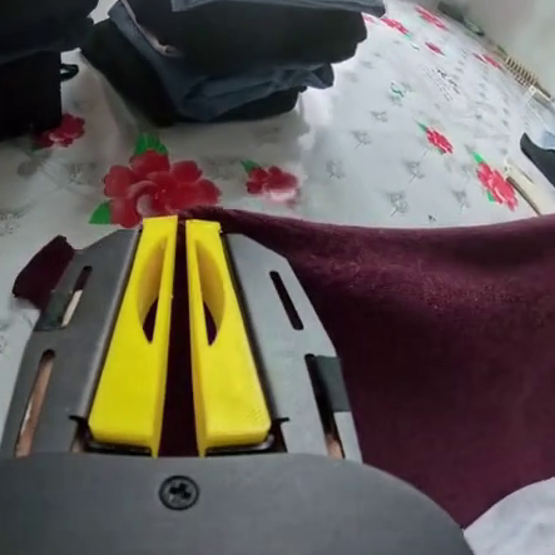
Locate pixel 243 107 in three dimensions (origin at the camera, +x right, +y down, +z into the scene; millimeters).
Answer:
(-39, -234, 450)

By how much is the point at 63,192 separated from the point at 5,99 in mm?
138

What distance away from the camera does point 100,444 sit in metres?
0.06

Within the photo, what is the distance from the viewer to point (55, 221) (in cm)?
31.1

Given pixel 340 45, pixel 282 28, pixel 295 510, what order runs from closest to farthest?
pixel 295 510
pixel 282 28
pixel 340 45

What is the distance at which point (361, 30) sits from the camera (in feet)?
1.38

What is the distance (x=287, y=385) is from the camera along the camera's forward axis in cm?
7.6

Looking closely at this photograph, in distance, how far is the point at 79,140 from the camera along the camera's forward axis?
36.2 centimetres

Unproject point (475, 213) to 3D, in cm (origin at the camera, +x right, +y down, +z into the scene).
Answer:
(36.4, -10.0, 59.6)

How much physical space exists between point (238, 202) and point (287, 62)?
20.3 cm

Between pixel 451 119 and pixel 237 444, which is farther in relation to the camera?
pixel 451 119

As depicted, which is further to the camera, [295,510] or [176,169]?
[176,169]

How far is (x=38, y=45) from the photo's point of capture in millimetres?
274

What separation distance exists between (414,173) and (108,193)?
0.49m

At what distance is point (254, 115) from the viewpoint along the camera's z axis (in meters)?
0.48

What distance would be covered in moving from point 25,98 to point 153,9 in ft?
0.63

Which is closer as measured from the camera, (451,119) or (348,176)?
(348,176)

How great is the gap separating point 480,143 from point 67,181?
871 millimetres

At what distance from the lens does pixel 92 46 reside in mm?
424

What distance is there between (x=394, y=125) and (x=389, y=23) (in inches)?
26.03

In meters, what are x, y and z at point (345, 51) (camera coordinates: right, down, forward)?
(0.115, -0.317, 0.448)

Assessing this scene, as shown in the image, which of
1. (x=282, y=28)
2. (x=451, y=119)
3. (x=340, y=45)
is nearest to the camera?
(x=282, y=28)

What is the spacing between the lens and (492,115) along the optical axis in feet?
2.95
